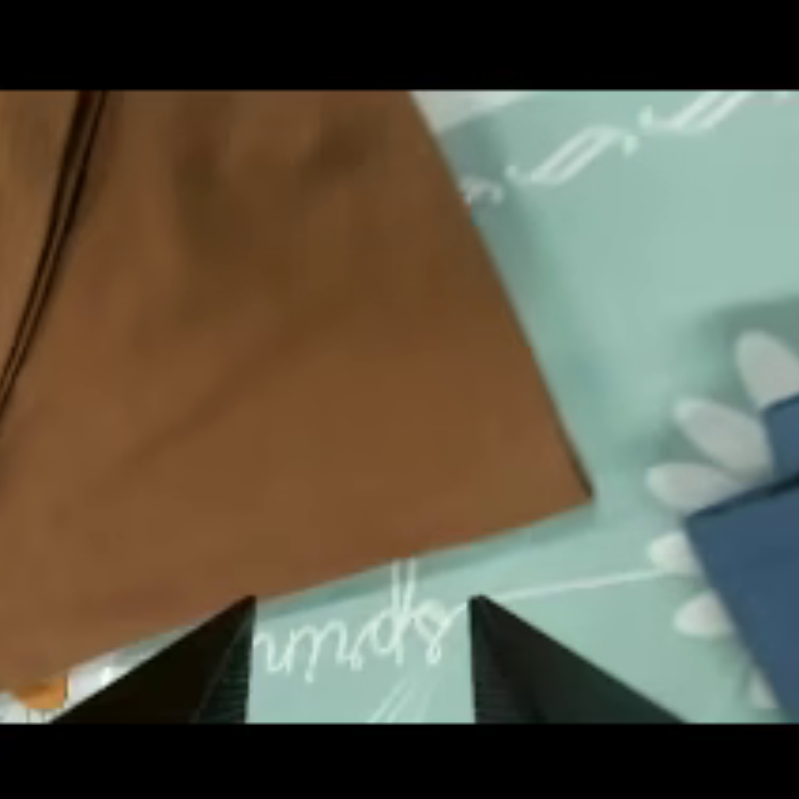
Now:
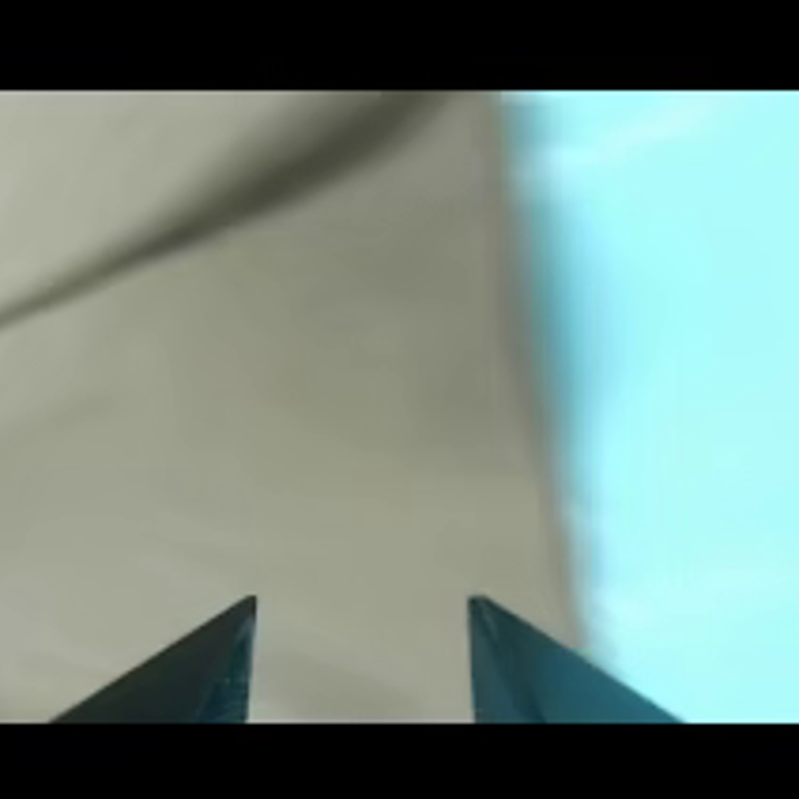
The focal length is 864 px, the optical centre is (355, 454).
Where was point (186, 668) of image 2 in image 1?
on the gripper
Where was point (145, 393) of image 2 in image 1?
out of view
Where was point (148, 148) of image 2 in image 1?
out of view
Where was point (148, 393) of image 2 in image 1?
out of view
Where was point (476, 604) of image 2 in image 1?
on the gripper
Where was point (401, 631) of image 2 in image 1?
hidden
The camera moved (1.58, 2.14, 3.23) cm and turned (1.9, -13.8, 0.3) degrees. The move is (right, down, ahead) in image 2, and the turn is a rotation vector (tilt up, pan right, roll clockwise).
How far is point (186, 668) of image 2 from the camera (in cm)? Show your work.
Match in image 1: it moves with the camera, so can't triangulate
Estimated depth: about 15.1 cm
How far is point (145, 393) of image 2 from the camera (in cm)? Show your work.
Match in image 1: out of view, so can't triangulate
Estimated depth: about 33.4 cm
